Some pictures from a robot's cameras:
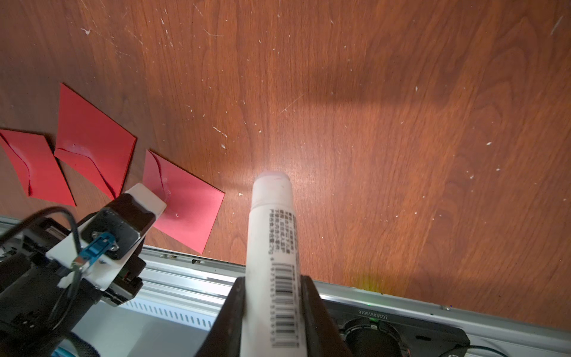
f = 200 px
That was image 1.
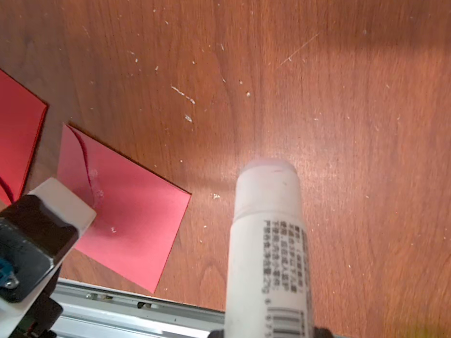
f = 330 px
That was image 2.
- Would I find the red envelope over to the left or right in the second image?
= left
